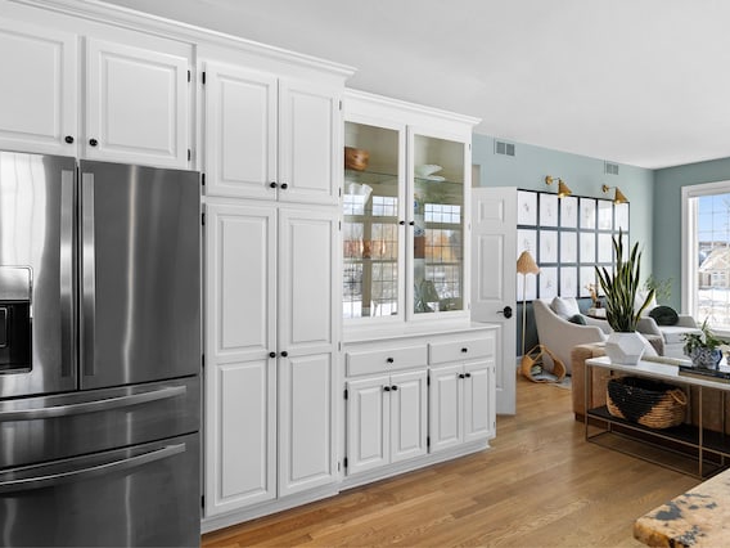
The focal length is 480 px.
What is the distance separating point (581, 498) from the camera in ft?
9.11

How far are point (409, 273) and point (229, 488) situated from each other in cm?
169

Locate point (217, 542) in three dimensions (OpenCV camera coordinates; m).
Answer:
(-0.71, 1.29, 2.29)

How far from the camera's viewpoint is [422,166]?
333 centimetres

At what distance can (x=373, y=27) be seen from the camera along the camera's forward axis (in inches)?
119

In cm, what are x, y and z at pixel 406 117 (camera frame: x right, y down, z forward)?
(27, -103, 320)

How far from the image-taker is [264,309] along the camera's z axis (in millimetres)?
2440

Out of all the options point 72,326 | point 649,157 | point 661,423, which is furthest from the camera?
point 649,157

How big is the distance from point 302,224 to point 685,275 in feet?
22.9

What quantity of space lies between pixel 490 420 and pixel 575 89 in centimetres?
291

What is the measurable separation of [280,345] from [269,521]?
0.91 meters

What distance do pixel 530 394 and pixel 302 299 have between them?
3.33m

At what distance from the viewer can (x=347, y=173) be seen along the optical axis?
2.96m

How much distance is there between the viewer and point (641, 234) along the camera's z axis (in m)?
7.60

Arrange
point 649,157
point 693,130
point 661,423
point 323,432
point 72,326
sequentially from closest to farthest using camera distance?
point 72,326 < point 323,432 < point 661,423 < point 693,130 < point 649,157

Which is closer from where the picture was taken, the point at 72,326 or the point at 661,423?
the point at 72,326

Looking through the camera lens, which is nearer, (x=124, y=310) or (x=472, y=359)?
(x=124, y=310)

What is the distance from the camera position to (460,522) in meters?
2.51

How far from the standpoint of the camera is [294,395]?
8.32ft

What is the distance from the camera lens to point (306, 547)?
2257 mm

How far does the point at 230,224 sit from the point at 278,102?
2.28 feet

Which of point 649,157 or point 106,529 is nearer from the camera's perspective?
point 106,529

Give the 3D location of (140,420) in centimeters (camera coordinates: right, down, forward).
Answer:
(-94, 61, 200)
